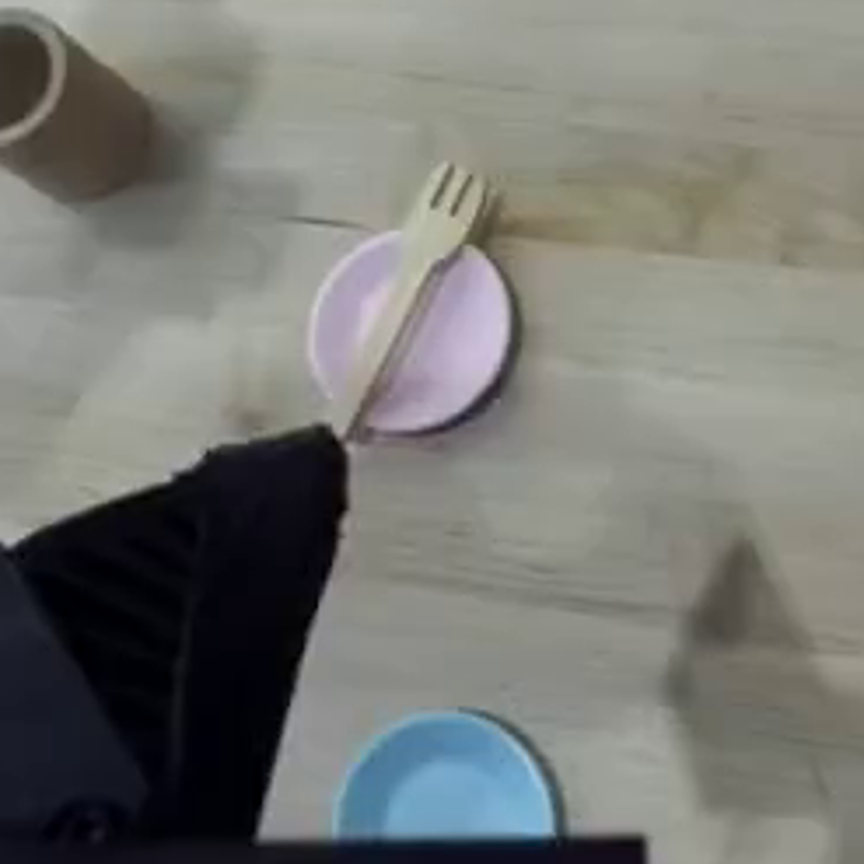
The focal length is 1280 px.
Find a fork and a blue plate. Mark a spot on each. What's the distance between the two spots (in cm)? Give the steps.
Fork: pixel (452, 204), depth ≈ 49.4 cm
Blue plate: pixel (445, 781), depth ≈ 44.7 cm
Gap in the image plane ≈ 20.8 cm
Depth gap = 49.4 − 44.7 = 4.7 cm
Straight-line distance = √(gap in the image plane² + depth gap²) = √(20.8² + 4.7²) = 21.3 cm
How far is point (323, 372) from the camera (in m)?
0.49
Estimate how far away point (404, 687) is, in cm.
46.3
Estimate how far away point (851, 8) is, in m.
0.49
